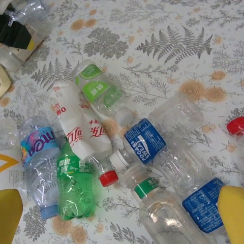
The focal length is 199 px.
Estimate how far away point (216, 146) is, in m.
0.32
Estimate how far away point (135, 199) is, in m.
0.30
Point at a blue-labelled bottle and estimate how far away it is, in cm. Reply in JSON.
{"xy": [145, 142], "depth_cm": 30.0}
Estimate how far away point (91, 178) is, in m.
0.34
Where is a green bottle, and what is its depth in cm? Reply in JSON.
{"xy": [72, 183], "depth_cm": 32.4}
